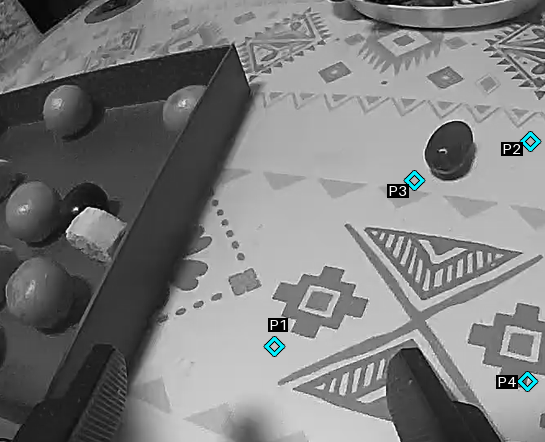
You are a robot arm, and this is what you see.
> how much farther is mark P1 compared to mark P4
Something like 1.5 inches.
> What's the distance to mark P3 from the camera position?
It's roughly 9.0 inches from the lens.
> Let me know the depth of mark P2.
It's roughly 8.8 inches from the lens.
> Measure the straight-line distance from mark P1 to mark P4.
~3.7 inches
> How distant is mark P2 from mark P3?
Around 2.6 inches.
